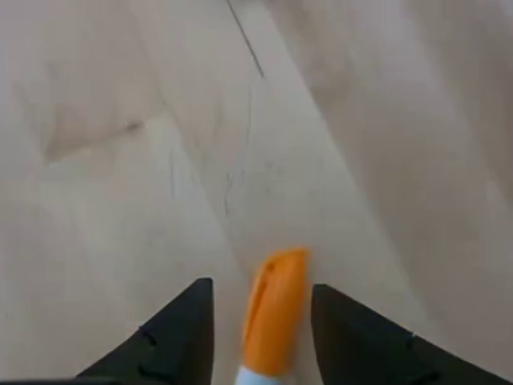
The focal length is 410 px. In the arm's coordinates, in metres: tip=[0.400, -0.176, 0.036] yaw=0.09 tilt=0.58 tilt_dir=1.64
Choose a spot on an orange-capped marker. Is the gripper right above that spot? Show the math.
Orange-capped marker: at (266, 329)
Going straight down, the gripper lands at: (263, 302)
Gap right in the picture ≈ 0.001 m
Gap up in the picture ≈ -0.008 m
Picture right, in the arm's axes = (cos(yaw), sin(yaw)) = (cos(0.09), sin(0.09)) = (0.996, 0.090)
Picture up, in the arm's axes = (-sin(yaw), cos(yaw)) = (-0.090, 0.996)
Move = gap right × picture right + gap up × picture up = 0.001 × (0.996, 0.090) + (-0.008) × (-0.090, 0.996) = (0.002, -0.008) m
Goal = tip + move = (0.400, -0.176) + (0.002, -0.008) = (0.402, -0.184) m
Length of the move = √(0.002² + (-0.008)²) = 0.008 m
Lined up (within 0.02 m)? 0.008 < 0.02, so yes
